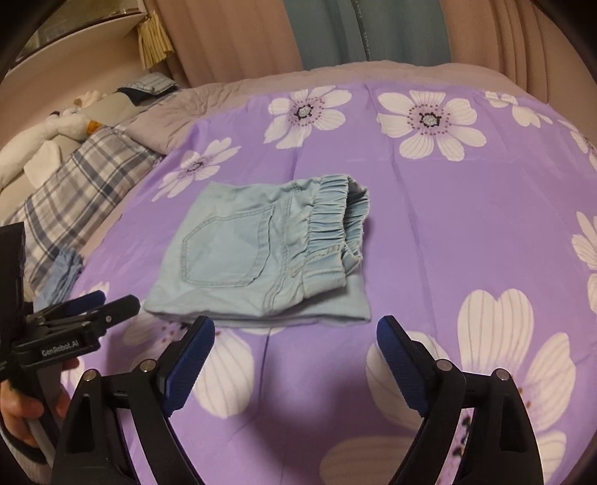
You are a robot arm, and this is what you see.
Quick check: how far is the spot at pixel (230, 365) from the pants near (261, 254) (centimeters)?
10.5 cm

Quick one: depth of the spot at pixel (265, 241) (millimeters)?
221 mm

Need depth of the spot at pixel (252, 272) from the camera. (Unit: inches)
8.1 in

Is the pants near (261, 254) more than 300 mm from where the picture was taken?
no

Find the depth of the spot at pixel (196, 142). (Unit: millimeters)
595 mm

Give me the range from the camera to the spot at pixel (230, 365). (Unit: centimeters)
16.8 cm

